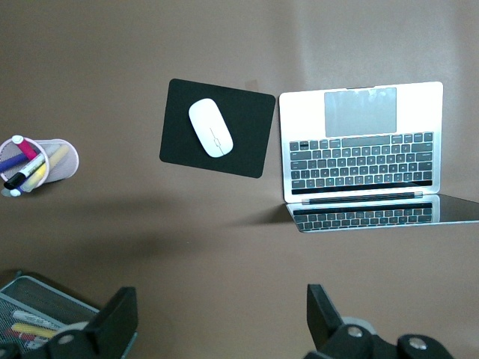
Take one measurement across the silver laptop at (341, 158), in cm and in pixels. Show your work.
Physical span ≈ 30.2 cm
Endpoints: (282, 162), (440, 152)
Span in pixels = sqrt((440 - 282)^2 + (162 - 152)^2) = 158 px
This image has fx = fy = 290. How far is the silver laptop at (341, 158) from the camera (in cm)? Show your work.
Distance = focal length * physical span / span in pixels = 290 * 30.2 / 158 = 55.4 cm
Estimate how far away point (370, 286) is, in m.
0.60
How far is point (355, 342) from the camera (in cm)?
9.8
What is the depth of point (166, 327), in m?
0.62
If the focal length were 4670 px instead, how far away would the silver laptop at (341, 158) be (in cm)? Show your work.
Distance = focal length * physical span / span in pixels = 4670 * 30.2 / 158 = 892.6 cm
